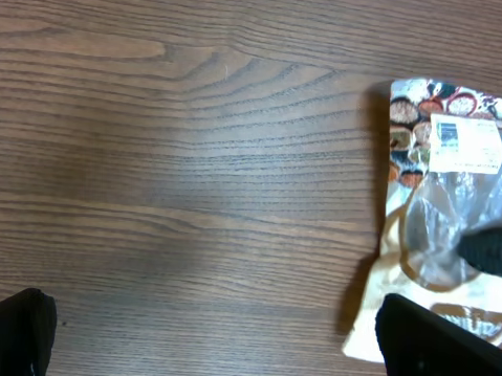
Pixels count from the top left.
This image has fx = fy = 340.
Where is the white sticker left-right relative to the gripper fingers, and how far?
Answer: right 188 millimetres
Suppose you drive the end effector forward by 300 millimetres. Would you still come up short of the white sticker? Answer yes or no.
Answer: no
